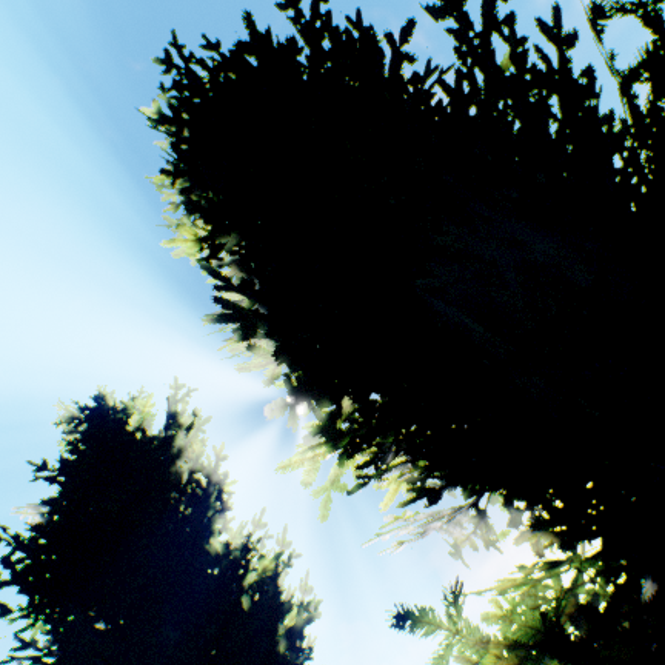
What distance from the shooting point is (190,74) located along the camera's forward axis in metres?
7.09

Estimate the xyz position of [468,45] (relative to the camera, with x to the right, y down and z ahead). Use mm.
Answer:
(1025, -2144, 3512)

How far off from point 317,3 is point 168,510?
24.5 feet

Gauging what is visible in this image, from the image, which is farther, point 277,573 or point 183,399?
point 183,399

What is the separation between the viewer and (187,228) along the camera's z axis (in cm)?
543

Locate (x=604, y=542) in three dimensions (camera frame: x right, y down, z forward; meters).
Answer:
(2.00, 1.53, 3.45)

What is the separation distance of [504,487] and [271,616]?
4321mm

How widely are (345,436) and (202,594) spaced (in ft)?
15.8

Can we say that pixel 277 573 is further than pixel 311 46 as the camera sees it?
Yes

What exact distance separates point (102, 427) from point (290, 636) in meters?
4.99

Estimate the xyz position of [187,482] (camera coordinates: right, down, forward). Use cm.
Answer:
(-239, 251, 874)

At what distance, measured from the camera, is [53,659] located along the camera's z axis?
25.6ft

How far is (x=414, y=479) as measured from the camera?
12.4 feet

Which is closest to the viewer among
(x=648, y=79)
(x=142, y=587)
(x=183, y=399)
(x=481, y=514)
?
(x=648, y=79)

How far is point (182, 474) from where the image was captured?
8737 mm

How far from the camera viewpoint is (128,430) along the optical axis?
9.36 metres

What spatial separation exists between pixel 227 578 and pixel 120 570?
198 centimetres

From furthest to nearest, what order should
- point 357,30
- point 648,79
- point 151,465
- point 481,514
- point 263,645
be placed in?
1. point 151,465
2. point 263,645
3. point 357,30
4. point 481,514
5. point 648,79

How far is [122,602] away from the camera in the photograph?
7860 millimetres

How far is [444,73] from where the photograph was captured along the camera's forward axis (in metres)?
4.72

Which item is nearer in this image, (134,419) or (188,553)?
(188,553)

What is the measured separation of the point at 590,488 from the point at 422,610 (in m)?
0.94

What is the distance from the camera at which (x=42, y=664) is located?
7373 millimetres
